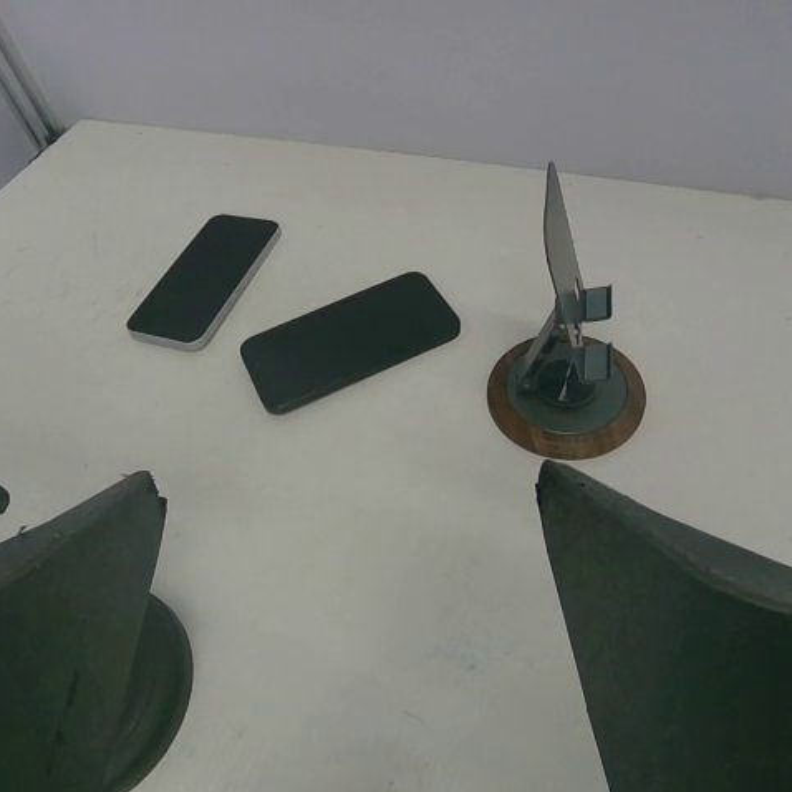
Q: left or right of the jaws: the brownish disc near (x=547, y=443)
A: Going by the photo, right.
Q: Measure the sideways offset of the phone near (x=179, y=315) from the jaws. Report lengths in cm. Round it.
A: Probably 13 cm left.
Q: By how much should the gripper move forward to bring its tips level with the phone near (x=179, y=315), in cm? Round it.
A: Approximately 28 cm.
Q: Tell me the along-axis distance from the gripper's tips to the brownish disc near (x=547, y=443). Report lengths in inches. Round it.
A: Approx. 6 in.
